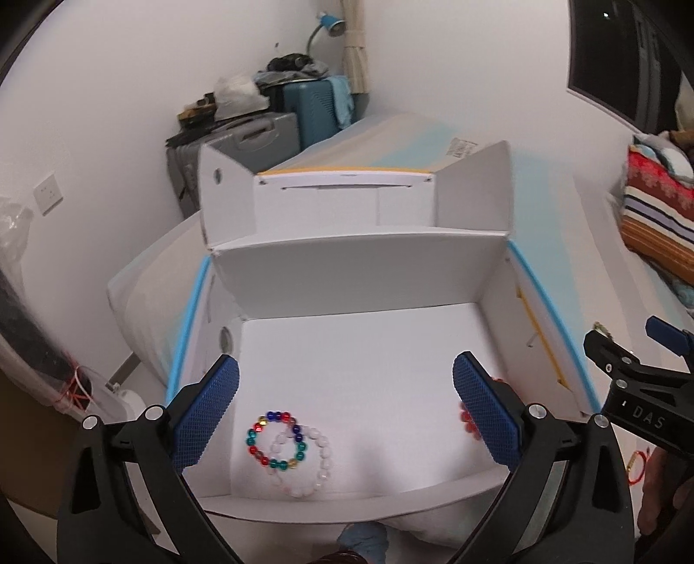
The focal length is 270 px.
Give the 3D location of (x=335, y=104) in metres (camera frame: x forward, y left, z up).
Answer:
(0.972, 0.041, 0.788)

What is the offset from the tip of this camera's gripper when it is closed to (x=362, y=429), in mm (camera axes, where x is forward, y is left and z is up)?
(111, -18, -112)

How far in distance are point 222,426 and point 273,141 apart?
2.843 feet

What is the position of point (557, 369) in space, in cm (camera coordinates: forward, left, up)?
(18.5, -20.3, -8.1)

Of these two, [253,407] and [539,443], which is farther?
[253,407]

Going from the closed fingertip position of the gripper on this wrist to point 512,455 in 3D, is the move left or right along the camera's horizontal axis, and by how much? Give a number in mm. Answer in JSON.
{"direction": "right", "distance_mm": 49}

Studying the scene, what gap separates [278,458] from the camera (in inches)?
8.53

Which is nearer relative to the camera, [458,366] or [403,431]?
[458,366]

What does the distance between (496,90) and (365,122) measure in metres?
0.64

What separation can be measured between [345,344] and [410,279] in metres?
0.11

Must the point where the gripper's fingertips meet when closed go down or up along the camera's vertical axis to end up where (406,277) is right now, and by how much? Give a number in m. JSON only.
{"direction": "up", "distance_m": 0.043}

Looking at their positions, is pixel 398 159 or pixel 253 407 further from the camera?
pixel 398 159

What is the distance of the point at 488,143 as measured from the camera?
92.6 centimetres

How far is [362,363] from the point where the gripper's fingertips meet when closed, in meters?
0.17

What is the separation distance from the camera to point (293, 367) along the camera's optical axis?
0.953ft

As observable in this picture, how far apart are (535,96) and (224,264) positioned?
1.34m

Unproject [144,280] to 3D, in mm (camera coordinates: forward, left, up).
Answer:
(378, 359, 7)

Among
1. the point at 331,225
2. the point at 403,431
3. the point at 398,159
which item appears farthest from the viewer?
the point at 398,159

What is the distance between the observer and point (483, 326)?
322mm

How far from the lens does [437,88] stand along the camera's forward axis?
0.94 metres

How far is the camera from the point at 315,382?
0.28m

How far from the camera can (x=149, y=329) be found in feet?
1.09

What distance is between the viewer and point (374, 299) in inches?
12.78

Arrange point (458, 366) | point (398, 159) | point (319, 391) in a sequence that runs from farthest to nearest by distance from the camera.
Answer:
1. point (398, 159)
2. point (319, 391)
3. point (458, 366)

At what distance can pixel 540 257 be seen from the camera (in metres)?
0.45

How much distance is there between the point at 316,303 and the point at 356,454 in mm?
179

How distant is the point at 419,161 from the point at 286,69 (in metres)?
0.67
